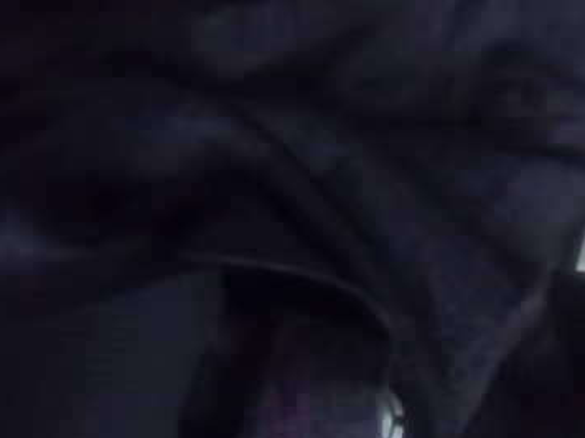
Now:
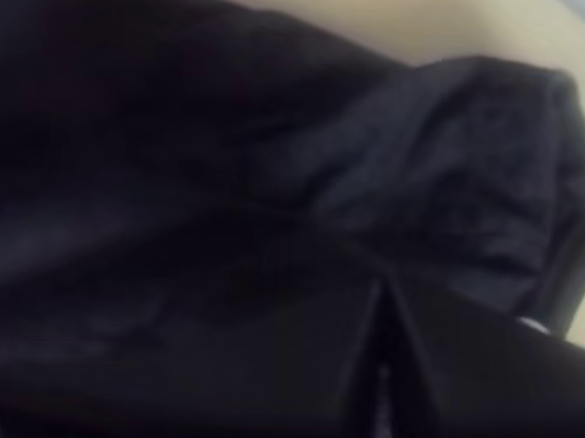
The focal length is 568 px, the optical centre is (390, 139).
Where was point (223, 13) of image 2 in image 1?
out of view
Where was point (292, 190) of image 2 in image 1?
[304, 58]
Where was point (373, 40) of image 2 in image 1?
out of view
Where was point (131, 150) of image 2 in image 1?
[94, 18]
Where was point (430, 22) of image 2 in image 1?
out of view
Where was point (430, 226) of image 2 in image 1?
[482, 107]
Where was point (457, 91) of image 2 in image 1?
out of view
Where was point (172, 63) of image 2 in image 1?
out of view
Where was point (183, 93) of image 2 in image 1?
out of view
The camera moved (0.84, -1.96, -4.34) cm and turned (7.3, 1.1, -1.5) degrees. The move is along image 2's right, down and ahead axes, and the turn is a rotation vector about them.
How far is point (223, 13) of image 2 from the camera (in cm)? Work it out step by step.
In image 1: out of view, so can't triangulate
Depth by eye ~ 20.9 cm
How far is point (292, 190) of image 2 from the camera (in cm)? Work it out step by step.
In image 1: (304, 58)
Lens distortion: small
Corrected for the turn = (304, 58) rotated by (-7.3, -1.1, 1.5) degrees = (295, 128)
Disparity in y = 128 - 190 = -62 px
Pixels from centre = 128 - 139 = -11 px
Depth = (focal length * move down - pixels from centre * move ahead) / disparity = (568 * (-1.96) - (-11) * (-4.34)) / (-62) = (-1113.28 - 47.74) / (-62) = -1161.02 / (-62) = 18.7 cm
